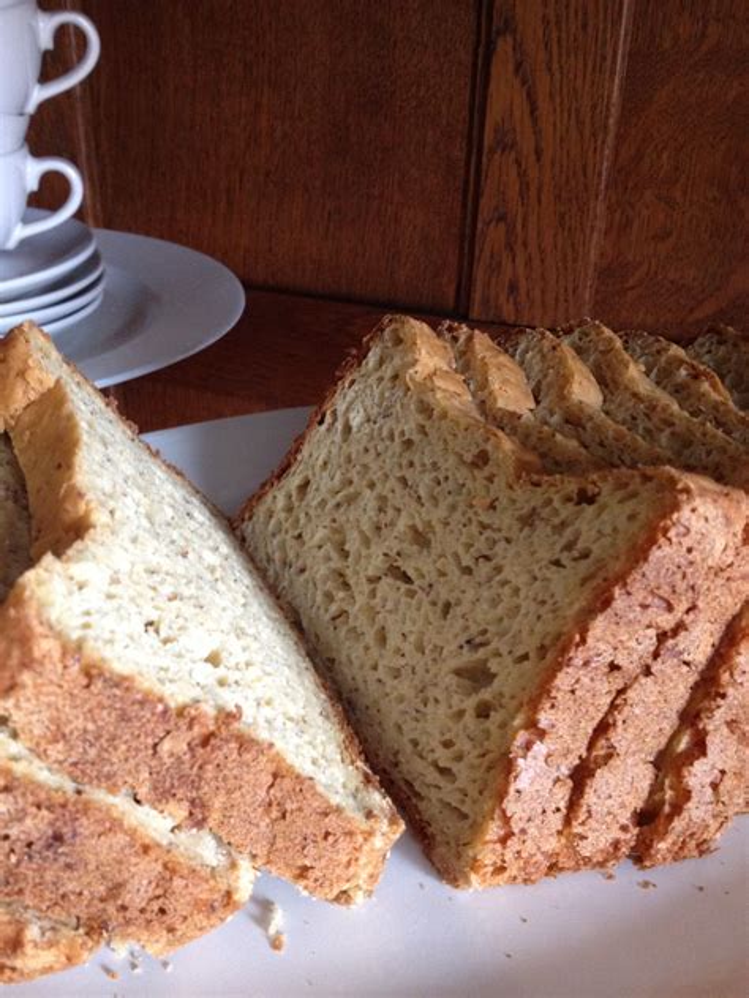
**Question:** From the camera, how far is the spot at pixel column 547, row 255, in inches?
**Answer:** 41.5 in

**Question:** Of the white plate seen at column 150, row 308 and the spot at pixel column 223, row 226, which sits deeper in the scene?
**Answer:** the spot at pixel column 223, row 226

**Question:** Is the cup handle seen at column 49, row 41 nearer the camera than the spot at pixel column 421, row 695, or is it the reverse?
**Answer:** the spot at pixel column 421, row 695

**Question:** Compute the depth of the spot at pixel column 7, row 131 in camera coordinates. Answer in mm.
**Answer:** 844 mm

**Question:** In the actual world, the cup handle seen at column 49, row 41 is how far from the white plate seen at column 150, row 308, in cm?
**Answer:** 13.2 cm

